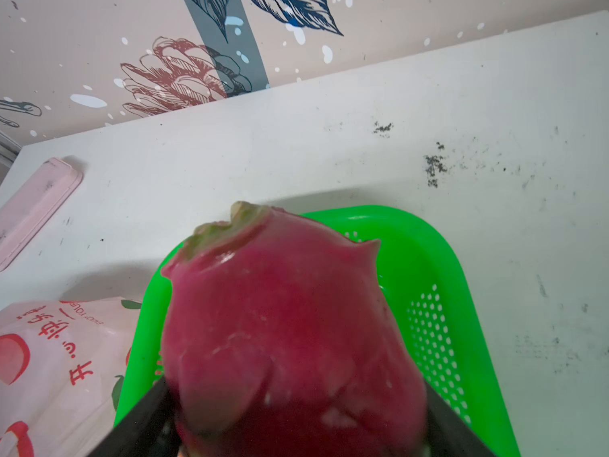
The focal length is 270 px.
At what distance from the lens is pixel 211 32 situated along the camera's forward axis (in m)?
0.430

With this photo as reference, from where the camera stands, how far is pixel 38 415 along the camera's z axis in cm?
18.7

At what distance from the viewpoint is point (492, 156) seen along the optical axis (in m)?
0.345

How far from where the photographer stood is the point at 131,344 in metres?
0.241

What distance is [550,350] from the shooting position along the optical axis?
254 mm

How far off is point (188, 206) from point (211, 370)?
1.261ft

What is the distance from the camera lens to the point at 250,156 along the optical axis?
0.428m

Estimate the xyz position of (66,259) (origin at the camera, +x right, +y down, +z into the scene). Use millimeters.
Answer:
(-382, 47, 415)

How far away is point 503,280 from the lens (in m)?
0.285

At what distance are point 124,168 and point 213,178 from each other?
19.8 centimetres

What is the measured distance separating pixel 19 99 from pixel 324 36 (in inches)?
24.14

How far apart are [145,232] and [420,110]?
0.446m

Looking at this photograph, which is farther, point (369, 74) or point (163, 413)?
point (369, 74)

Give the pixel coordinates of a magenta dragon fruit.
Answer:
(282, 326)

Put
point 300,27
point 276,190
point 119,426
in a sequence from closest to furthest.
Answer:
1. point 119,426
2. point 276,190
3. point 300,27

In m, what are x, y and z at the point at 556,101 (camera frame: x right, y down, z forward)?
(0.323, -0.153, 0.359)

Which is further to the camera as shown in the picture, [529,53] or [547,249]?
[529,53]

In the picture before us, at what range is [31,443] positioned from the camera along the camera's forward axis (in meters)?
0.180
